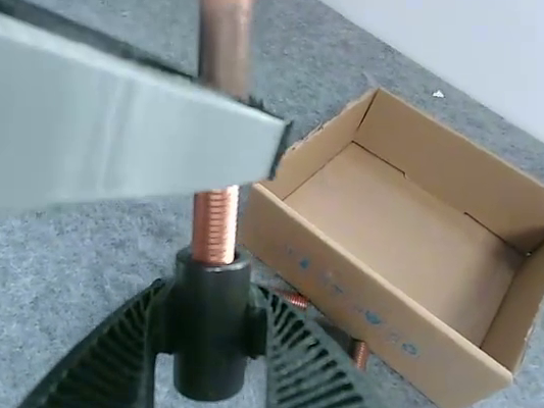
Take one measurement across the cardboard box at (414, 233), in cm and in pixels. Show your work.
True span ≈ 15.6 cm
Edge pixels: (301, 141), (531, 327)
Span in pixels = sqrt((531 - 301)^2 + (327 - 141)^2) = 296 px
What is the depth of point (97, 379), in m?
0.086
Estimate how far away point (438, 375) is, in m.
0.229
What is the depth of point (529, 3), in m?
0.393
